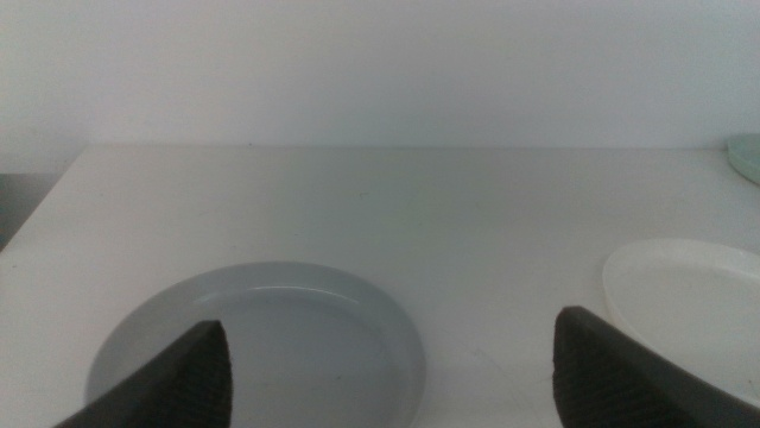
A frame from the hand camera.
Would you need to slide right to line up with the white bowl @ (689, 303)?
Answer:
yes
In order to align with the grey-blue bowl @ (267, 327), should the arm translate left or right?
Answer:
Left, judging by the image.
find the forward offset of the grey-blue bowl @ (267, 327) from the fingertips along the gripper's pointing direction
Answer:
Approx. 7.9 in.
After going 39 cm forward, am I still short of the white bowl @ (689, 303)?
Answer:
no
